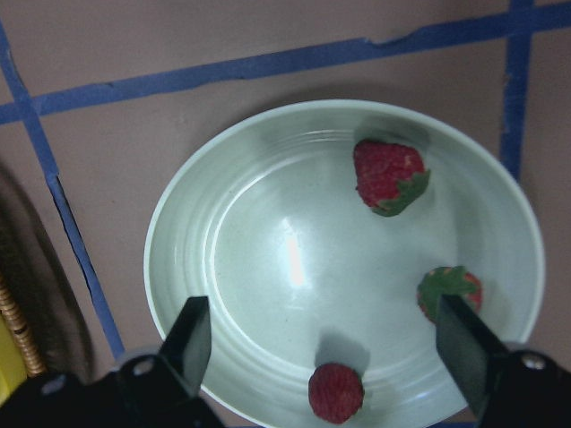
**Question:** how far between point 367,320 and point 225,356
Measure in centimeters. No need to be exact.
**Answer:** I'd say 9 centimeters.

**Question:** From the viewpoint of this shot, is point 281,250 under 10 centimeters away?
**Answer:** no

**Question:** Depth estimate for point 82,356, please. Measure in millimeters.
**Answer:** About 283 millimeters from the camera.

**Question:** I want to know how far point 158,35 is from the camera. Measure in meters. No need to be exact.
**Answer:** The camera is 0.19 meters from point 158,35.

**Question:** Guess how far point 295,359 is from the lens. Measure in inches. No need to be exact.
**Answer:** The camera is 10 inches from point 295,359.

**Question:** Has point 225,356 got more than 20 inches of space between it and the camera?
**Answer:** no

